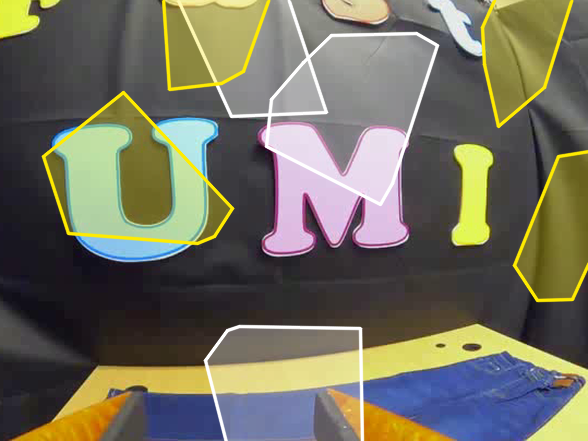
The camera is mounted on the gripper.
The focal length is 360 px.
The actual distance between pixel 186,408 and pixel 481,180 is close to 1009 mm.
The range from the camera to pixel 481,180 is 924 mm.
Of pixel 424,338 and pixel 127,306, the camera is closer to pixel 127,306.
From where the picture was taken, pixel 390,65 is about 851 mm away.
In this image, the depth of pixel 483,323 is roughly 954 mm.
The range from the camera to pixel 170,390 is 658 mm.
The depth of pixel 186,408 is 582 mm.
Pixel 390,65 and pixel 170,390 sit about 1077 mm from each other.
